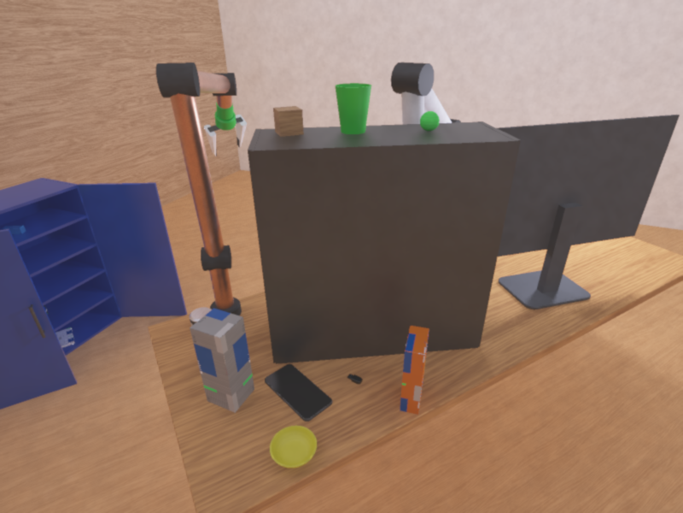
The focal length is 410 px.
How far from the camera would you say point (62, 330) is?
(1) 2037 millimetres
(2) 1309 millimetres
1

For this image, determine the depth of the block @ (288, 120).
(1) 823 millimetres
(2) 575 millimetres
1

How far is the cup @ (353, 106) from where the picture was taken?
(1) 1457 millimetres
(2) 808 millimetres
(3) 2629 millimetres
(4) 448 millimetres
2

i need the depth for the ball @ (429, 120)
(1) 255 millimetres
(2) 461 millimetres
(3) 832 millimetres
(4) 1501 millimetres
3

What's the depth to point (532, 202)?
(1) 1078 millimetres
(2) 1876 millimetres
1

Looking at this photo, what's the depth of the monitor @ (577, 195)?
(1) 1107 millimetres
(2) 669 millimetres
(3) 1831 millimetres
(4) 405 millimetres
1

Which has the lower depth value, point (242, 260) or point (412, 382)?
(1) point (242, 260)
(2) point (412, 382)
2

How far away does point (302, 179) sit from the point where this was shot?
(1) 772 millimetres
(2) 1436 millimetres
1

